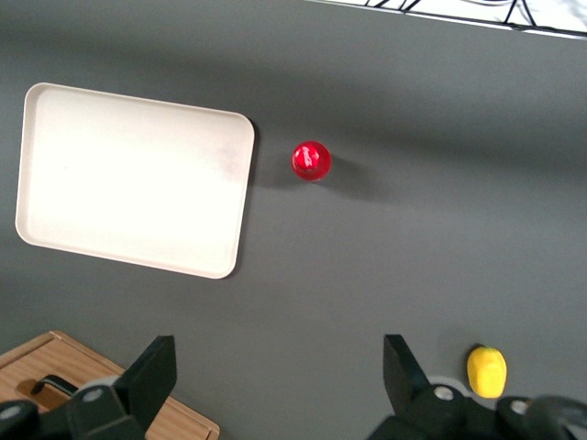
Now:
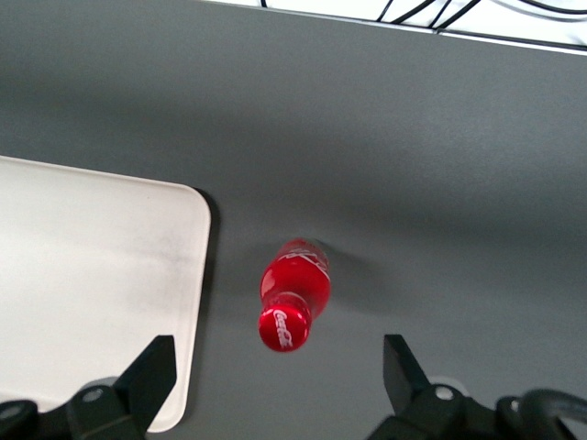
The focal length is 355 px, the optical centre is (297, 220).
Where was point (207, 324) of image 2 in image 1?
[250, 208]
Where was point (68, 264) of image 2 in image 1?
[157, 168]
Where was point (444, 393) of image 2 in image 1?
on the gripper
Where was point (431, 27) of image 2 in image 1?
[400, 9]
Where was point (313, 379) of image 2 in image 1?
[320, 245]
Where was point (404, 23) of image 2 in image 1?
[381, 7]
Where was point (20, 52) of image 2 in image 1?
[129, 26]
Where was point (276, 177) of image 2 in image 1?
[297, 109]
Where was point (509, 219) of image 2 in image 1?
[450, 137]
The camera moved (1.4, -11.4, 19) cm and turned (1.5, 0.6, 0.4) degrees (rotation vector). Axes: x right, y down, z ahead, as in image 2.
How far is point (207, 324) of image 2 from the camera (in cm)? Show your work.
Match in image 1: (250, 208)
Lens distortion: small
Corrected for the turn = (250, 208) rotated by (-1.5, -0.6, -0.4) degrees = (246, 218)
Parallax in y = 218 - 324 = -106 px
Pixels from centre = 218 - 220 = -2 px
Depth = (focal length · move down - pixels from centre · move ahead) / parallax = (355 · (-11.4) - (-2) · 19) / (-106) = (-4047 - (-38)) / (-106) = -4009 / (-106) = 37.8 cm
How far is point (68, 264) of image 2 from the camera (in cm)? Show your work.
Match in image 1: (157, 168)
Lens distortion: small
Corrected for the turn = (157, 168) rotated by (-1.5, -0.6, -0.4) degrees = (153, 178)
Parallax in y = 178 - 264 = -86 px
Pixels from centre = 178 - 220 = -42 px
Depth = (focal length · move down - pixels from centre · move ahead) / parallax = (355 · (-11.4) - (-42) · 19) / (-86) = (-4047 - (-798)) / (-86) = -3249 / (-86) = 37.8 cm
